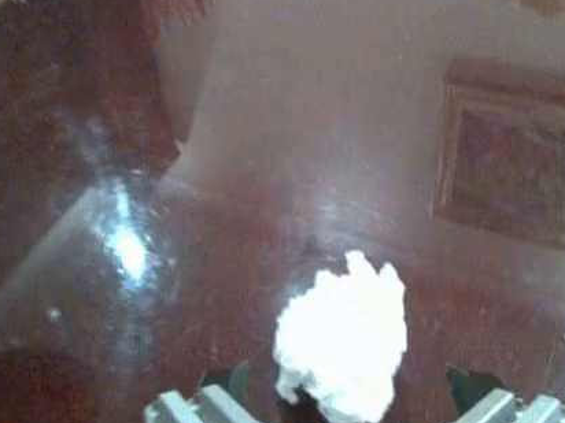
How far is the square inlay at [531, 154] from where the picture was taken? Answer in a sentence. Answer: The estimated depth of the square inlay at [531, 154] from the camera is 35.4cm.
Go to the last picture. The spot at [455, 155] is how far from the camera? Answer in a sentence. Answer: The spot at [455, 155] is at a depth of 36.4cm.
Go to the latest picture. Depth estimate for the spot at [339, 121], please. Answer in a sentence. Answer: From the lens, the spot at [339, 121] is about 41.2cm away.
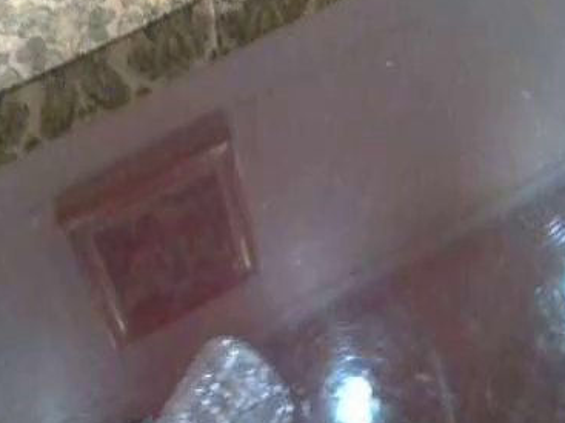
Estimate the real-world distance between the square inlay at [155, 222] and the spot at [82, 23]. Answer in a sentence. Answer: Measured point to point, the square inlay at [155, 222] and the spot at [82, 23] are 61.6cm apart.
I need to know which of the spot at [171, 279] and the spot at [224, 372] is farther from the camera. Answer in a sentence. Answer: In terms of distance to the camera, between the spot at [171, 279] and the spot at [224, 372] the larger belongs to the spot at [171, 279].
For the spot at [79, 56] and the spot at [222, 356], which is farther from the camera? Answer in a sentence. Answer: Between the spot at [79, 56] and the spot at [222, 356], the more distant from the lens is the spot at [79, 56].
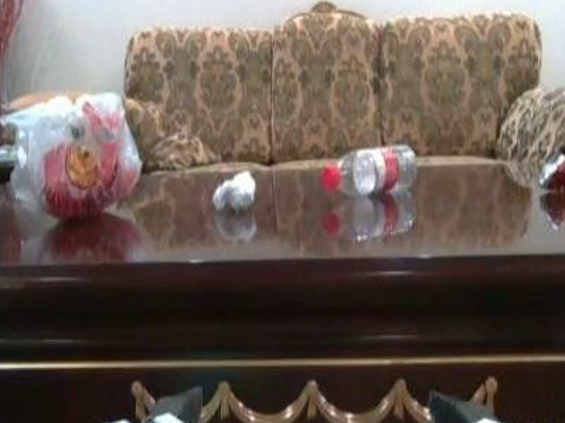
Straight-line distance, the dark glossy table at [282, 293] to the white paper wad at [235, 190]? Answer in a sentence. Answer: The distance from the dark glossy table at [282, 293] to the white paper wad at [235, 190] is 25.3cm.
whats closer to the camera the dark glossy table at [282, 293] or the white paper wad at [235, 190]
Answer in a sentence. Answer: Between the dark glossy table at [282, 293] and the white paper wad at [235, 190], the one closer to the camera is the dark glossy table.
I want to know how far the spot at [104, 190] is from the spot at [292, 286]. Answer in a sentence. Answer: Measured in 3D, the distance from the spot at [104, 190] to the spot at [292, 286] is 38.4cm.
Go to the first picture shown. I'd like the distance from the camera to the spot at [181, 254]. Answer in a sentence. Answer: Along the camera's viewing axis, the spot at [181, 254] is 33.6cm out.
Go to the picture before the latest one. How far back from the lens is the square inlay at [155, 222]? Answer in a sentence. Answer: As far as I can tell, the square inlay at [155, 222] is 48.5cm from the camera.
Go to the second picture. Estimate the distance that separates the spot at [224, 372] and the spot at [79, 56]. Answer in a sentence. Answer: Measured point to point, the spot at [224, 372] and the spot at [79, 56] are 79.7cm apart.
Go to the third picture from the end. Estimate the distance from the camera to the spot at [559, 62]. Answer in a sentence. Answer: Along the camera's viewing axis, the spot at [559, 62] is 43.1cm out.
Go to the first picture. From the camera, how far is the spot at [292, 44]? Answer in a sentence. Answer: The camera is separated from the spot at [292, 44] by 51.2cm.
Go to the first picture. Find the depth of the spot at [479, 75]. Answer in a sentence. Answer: The photo places the spot at [479, 75] at a depth of 43.3cm.
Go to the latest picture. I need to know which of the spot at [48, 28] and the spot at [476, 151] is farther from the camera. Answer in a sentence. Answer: From the camera's viewpoint, the farther of the spot at [48, 28] and the spot at [476, 151] is the spot at [48, 28].
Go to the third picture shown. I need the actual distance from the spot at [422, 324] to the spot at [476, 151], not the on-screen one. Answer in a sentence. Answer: Taking depth into account, the spot at [422, 324] and the spot at [476, 151] are 187.5cm apart.
